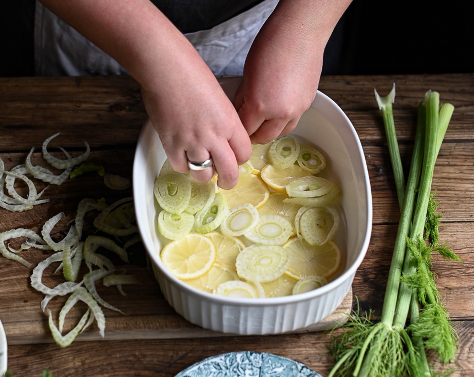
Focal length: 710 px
Operator: Estimate depth: the fennel slice @ (310,187). (in cm)
Robot: ~80.8 centimetres
Operator: Give the depth of pixel (124,157) relative to the camera. (in cm)
Robot: ~88.4 centimetres
Operator: What's the camera depth reading for the lemon slice @ (312,259)? (in cm)
Robot: ~76.1 centimetres
Operator: What's the depth to the green fennel frond @ (436,331)? (in cm)
Robot: ~70.9 centimetres
Operator: How far apart are the lemon slice @ (312,259) and the fennel slice @ (310,187) in real space, point to point? (in cm)
Robot: ~9.0 centimetres
Operator: How far into the scene is the sliced fennel ring @ (262,263), counting from the camera? (in cm)
Robot: ~74.2 centimetres
Operator: Depth of pixel (249,285) from the viewer? (in cm)
Robot: ~71.6 centimetres
Operator: What's the range from the camera to pixel (22,282)? (in cm)
Robot: ~77.0 centimetres
